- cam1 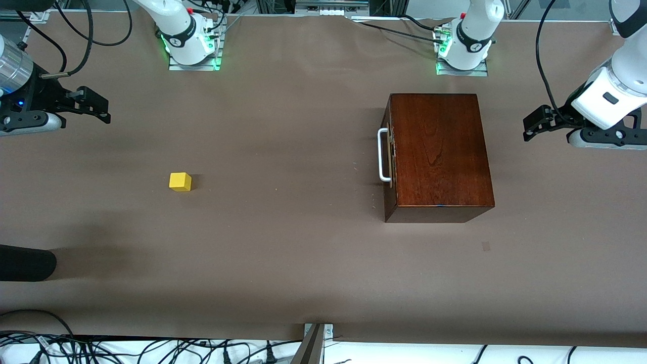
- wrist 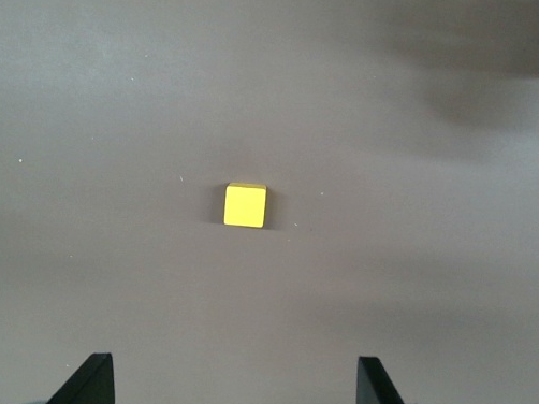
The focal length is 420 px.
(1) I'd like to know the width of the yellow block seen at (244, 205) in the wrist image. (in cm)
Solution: about 5.4 centimeters
